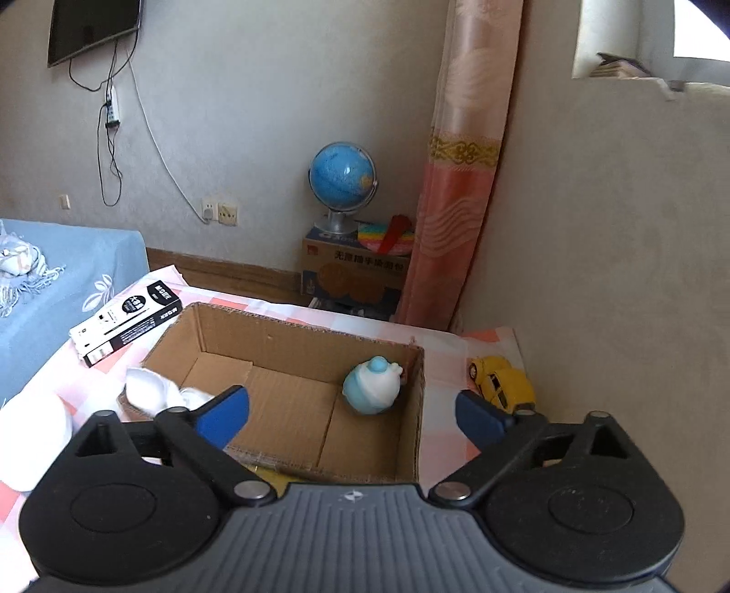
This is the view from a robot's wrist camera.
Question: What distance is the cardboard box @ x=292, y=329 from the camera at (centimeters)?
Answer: Roughly 30.7 centimeters from the viewpoint.

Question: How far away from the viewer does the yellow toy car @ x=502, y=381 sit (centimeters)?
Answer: It's about 31.4 centimeters away.

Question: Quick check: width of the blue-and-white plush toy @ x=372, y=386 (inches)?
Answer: About 1.8 inches across.

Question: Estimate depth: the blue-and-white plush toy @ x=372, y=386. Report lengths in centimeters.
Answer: Depth: 28.0 centimeters.

